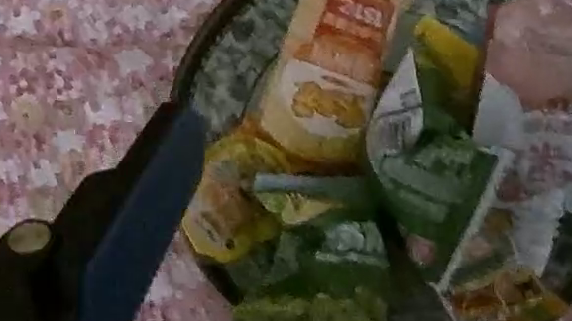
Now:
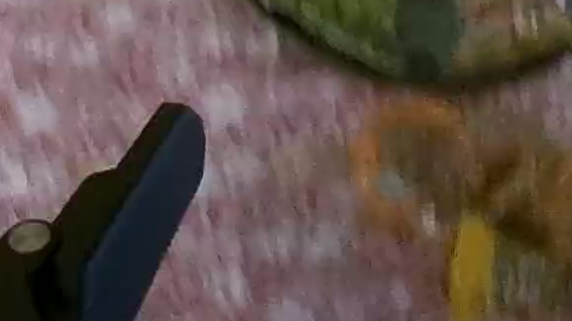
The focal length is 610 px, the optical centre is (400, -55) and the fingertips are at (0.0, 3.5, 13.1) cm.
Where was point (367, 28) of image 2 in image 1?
out of view
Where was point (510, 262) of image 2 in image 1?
out of view
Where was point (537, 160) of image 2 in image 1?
out of view
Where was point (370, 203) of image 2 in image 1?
out of view
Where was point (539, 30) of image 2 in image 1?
[523, 312]
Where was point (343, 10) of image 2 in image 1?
out of view
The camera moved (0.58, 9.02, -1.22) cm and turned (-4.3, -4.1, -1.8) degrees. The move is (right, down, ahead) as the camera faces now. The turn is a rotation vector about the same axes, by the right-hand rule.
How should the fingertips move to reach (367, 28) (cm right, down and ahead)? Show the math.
In image 1: out of view, so can't triangulate
Estimated depth ≈ 19.3 cm
Right of the camera = (x − centre x) × depth / focal length = (367 − 400) × 19.3 / 610 = -1.0 cm
Down from the camera = (y − centre y) × depth / focal length = (28 − (-55)) × 19.3 / 610 = 2.6 cm
Offset = (right, down, depth) − fingertips = (-1.0, 2.6, 19.3) − (0.0, 3.5, 13.1) = (-1.0, -0.9, 6.2) cm
Between the fingers? no
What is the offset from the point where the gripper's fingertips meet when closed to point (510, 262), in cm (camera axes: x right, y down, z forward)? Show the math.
In image 1: out of view, so can't triangulate
Estimated depth ≈ 15.8 cm
Right of the camera ≈ 3.2 cm
Down from the camera ≈ 9.2 cm
Offset = (right, down, depth) − fingertips = (3.2, 9.2, 15.8) − (0.0, 3.5, 13.1) = (3.2, 5.7, 2.7) cm
Between the fingers? no
